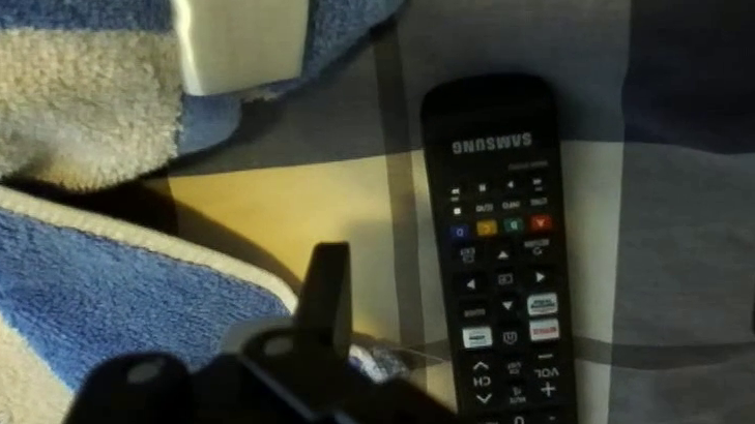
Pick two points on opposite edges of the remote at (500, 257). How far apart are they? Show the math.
Physical size ~ 4.2 cm
Edge pixels: (439, 261), (566, 253)
Size in the image = sqrt((566 - 439)**2 + (261 - 253)**2) = 127 px
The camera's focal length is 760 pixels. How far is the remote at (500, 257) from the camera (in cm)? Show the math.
Distance from the camera = focal length * physical size / size in the image = 760 * 4.2 / 127 = 25.1 cm
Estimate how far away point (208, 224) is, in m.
0.265
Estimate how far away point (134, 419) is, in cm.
9.7
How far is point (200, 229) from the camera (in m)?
0.265
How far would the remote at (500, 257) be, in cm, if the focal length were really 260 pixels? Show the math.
Distance from the camera = focal length * physical size / size in the image = 260 * 4.2 / 127 = 8.6 cm
